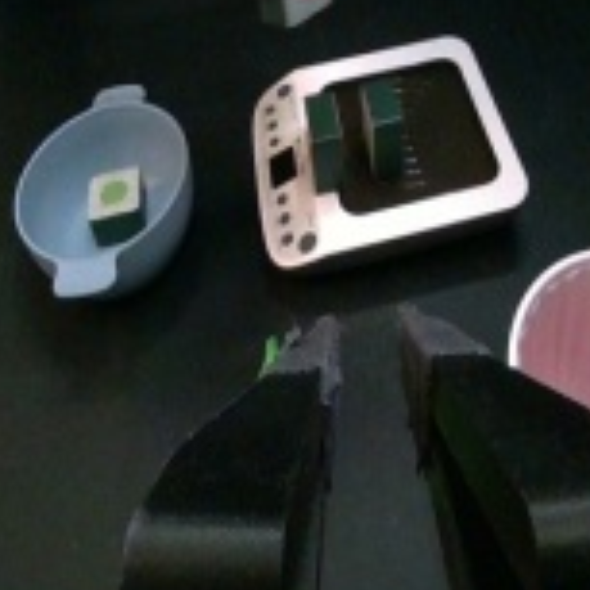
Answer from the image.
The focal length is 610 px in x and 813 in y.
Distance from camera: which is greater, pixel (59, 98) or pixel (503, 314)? pixel (59, 98)
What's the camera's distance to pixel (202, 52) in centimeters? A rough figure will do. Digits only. 56
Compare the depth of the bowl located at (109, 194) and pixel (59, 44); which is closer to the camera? bowl located at (109, 194)
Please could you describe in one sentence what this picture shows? A black gripper reaches over a dark surface with a light blue two-handled bowl containing a small block, a white device with buttons and dark green blocks on it, and part of a round pink item with a white rim.
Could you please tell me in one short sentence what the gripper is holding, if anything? The gripper's jaws are open and are not holding anything.
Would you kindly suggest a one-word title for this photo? Tabletop
